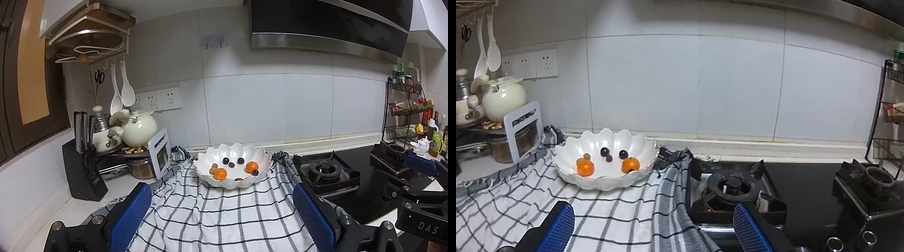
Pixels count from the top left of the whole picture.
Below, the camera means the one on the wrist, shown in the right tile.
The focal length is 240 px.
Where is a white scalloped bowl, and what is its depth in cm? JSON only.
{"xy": [647, 150], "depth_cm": 67.0}
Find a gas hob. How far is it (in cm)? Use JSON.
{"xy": [736, 187], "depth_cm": 47.6}
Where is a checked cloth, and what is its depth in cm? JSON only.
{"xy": [612, 241], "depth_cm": 40.3}
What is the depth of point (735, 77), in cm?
64.7
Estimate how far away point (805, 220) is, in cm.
42.0
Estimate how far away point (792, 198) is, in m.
0.49
